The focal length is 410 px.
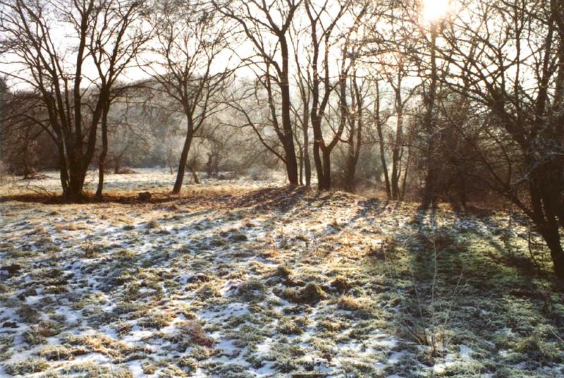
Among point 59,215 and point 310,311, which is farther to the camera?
point 59,215

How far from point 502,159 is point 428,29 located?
2183 mm

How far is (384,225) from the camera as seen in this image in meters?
9.97

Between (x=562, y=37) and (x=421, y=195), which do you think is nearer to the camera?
(x=562, y=37)

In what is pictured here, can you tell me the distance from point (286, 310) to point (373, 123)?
3.37 meters

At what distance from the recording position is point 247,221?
30.3ft

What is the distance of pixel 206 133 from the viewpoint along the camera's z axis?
20.7m

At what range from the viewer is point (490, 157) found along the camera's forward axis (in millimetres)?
6102

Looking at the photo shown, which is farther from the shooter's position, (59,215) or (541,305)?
(59,215)

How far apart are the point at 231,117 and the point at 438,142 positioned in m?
16.3

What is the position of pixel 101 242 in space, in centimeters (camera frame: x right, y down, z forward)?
(-312, 92, 708)

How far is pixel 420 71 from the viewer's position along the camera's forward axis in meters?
5.22

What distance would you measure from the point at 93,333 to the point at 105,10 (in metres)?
12.4

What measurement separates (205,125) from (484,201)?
15.5m

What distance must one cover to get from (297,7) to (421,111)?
10.8 m

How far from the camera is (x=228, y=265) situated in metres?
6.37

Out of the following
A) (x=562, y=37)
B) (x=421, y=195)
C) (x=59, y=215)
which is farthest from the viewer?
(x=421, y=195)

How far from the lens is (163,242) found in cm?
739

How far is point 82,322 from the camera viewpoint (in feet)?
14.9

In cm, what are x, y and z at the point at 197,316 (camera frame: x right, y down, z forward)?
(-99, 149, 479)

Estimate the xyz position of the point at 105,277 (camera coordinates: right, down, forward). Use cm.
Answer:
(-248, 124, 577)

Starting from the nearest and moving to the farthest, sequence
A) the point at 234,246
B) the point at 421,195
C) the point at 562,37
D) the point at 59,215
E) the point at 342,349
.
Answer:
the point at 342,349 → the point at 562,37 → the point at 234,246 → the point at 59,215 → the point at 421,195

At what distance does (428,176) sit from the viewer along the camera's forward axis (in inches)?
500
